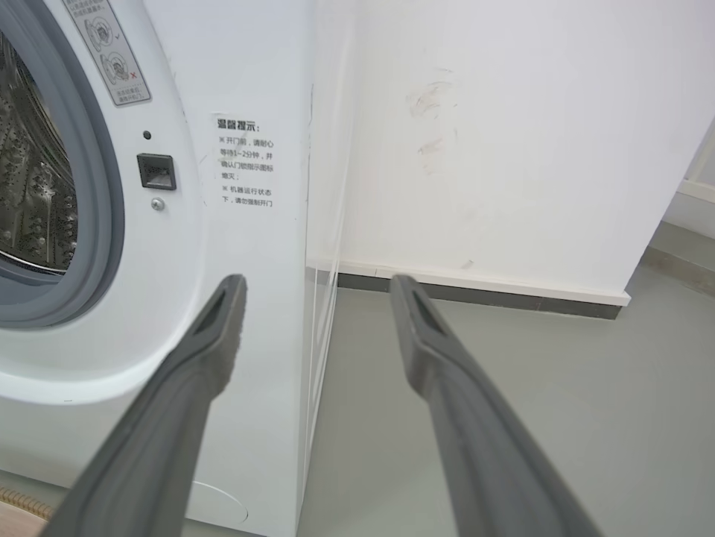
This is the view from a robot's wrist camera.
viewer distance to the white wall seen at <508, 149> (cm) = 76.0
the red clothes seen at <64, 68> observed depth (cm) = can't see any red clothes
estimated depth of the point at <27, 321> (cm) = 29.8
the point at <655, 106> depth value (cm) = 70.3
